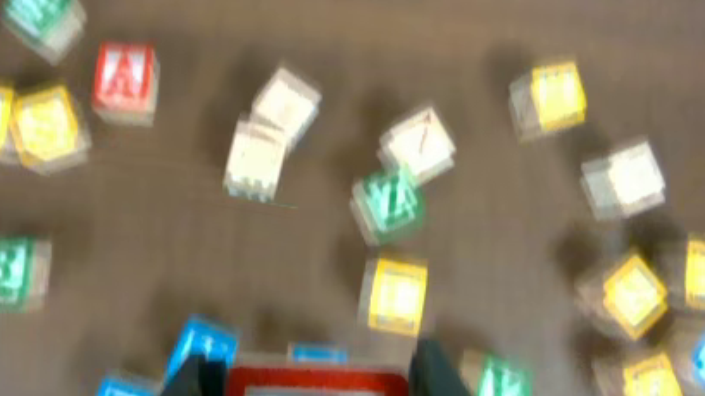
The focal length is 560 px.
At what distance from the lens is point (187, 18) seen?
1.147 feet

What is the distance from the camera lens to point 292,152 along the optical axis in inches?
13.85

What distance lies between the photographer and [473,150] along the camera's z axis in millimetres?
376

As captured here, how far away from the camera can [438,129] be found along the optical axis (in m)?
0.339

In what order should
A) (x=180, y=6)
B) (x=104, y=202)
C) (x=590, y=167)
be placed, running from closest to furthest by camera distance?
1. (x=104, y=202)
2. (x=180, y=6)
3. (x=590, y=167)

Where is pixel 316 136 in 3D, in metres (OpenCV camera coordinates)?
(-0.024, -0.039, 0.357)

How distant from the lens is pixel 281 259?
34.4cm

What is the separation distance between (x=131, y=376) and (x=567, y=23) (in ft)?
1.206

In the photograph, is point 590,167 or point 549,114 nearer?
point 549,114

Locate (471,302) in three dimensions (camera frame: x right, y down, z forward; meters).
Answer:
(0.074, 0.066, 0.364)

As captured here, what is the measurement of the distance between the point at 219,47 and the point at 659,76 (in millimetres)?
304

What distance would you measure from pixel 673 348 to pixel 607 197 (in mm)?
101

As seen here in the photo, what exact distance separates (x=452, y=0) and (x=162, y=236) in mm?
248

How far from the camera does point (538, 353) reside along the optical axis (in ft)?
1.208

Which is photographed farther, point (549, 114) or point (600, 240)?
point (600, 240)

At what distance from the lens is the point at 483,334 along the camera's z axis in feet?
1.189

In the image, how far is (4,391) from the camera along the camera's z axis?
0.304m

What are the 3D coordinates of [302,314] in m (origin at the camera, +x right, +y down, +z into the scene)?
(-0.031, 0.071, 0.342)

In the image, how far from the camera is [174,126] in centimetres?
34.0

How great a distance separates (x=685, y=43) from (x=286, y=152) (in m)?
0.295

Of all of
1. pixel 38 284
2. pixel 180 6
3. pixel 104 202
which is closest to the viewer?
pixel 38 284

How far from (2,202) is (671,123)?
44.1 cm

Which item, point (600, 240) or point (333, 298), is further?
point (600, 240)
